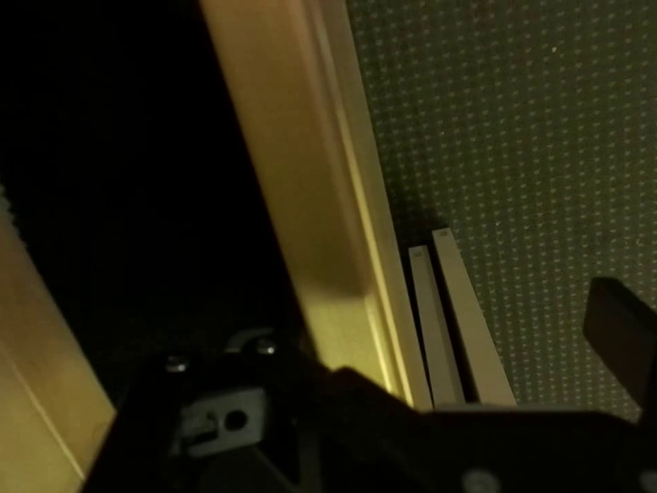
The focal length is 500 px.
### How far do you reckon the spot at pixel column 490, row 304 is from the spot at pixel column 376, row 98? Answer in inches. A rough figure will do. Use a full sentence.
The spot at pixel column 490, row 304 and the spot at pixel column 376, row 98 are 17 in apart.

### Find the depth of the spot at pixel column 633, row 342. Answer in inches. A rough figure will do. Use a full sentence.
In this image, the depth of the spot at pixel column 633, row 342 is roughly 5 in.

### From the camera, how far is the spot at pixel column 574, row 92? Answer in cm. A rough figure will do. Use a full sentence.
Looking through the camera, the spot at pixel column 574, row 92 is about 76 cm away.

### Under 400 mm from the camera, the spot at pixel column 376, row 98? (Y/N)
N

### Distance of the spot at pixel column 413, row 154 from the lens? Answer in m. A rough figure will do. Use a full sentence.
The distance from the camera to the spot at pixel column 413, row 154 is 0.82 m.

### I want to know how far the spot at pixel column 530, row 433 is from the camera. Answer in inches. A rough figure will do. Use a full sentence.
The spot at pixel column 530, row 433 has a depth from the camera of 4 in.

